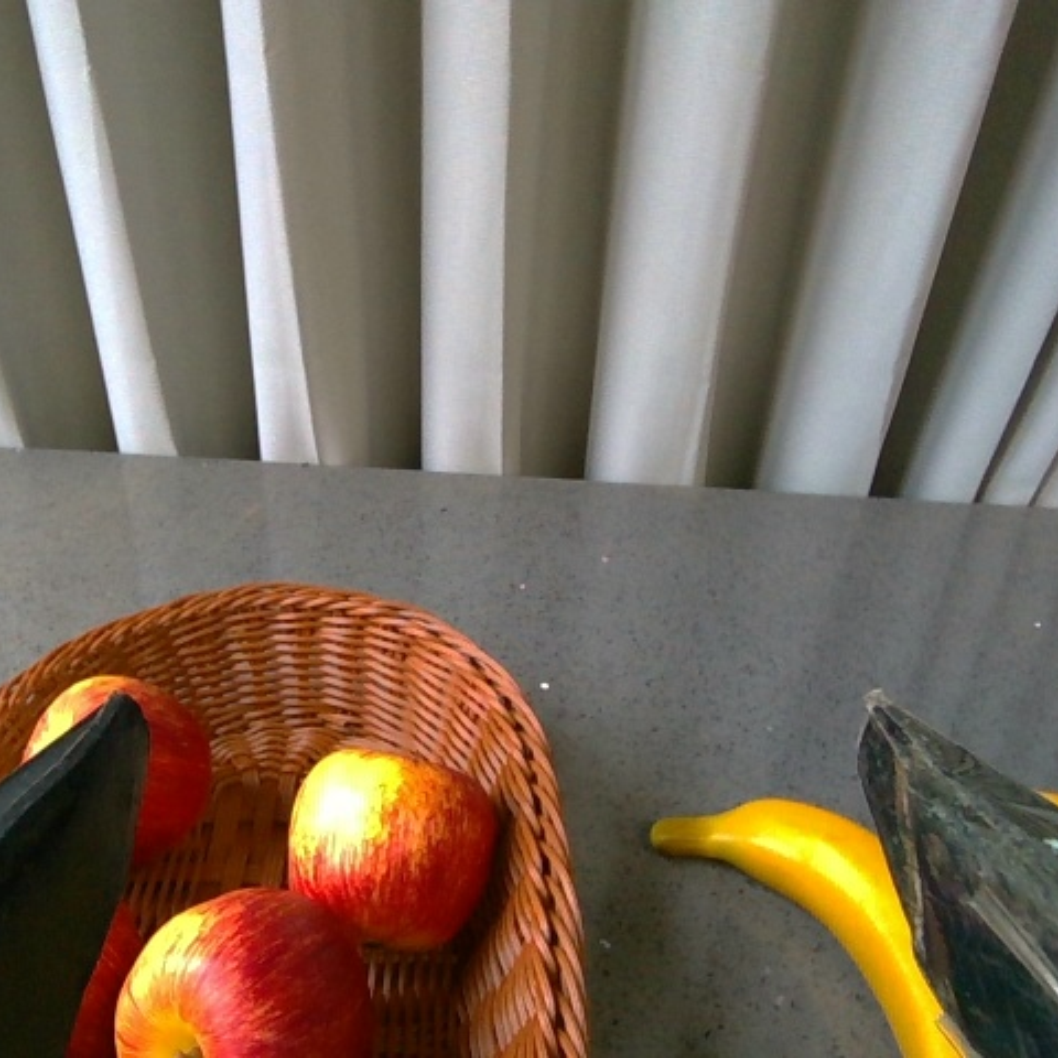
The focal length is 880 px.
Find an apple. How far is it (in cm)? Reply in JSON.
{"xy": [252, 975], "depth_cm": 23.7}
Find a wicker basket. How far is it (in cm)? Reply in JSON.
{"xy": [296, 671], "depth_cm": 42.9}
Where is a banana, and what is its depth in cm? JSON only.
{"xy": [801, 849], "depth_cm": 35.1}
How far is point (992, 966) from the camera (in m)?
0.078
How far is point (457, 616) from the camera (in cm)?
53.3
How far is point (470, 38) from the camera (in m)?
0.521
